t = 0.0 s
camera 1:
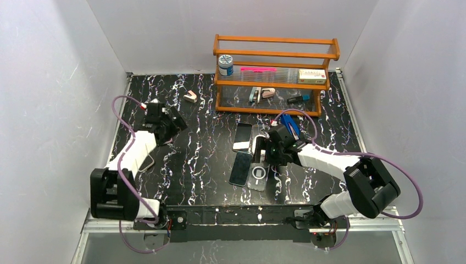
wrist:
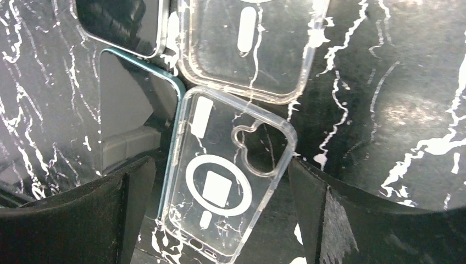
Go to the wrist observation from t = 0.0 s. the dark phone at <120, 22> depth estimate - 152 mm.
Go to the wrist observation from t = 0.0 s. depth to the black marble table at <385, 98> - 118 mm.
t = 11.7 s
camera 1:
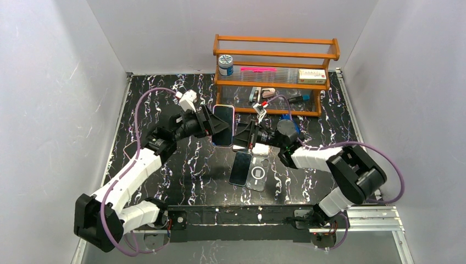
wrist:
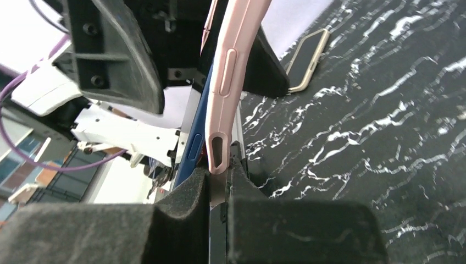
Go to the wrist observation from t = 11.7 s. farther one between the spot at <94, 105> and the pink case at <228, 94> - The spot at <94, 105>.
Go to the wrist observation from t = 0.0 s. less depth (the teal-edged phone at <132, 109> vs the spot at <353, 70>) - The spot at <353, 70>.
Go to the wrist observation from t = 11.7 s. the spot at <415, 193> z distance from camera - 234 mm.
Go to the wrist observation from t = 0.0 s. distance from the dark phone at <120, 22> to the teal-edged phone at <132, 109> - 63 mm.
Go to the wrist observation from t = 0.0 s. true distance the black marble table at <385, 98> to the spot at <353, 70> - 21 mm.
